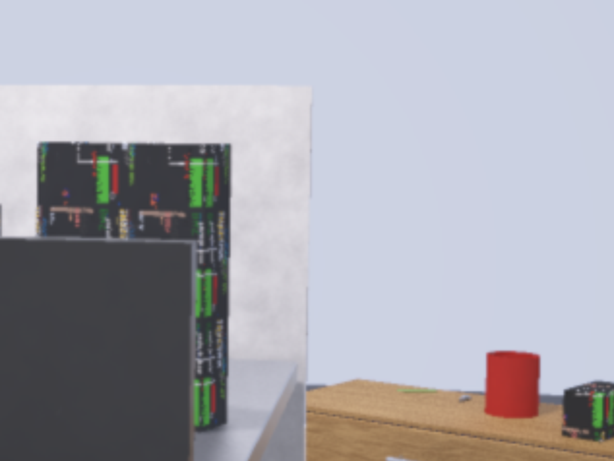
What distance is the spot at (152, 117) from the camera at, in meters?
1.94 metres
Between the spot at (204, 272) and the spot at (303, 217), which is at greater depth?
the spot at (303, 217)
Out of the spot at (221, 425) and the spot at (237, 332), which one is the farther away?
the spot at (237, 332)
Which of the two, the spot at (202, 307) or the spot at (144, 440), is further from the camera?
the spot at (202, 307)
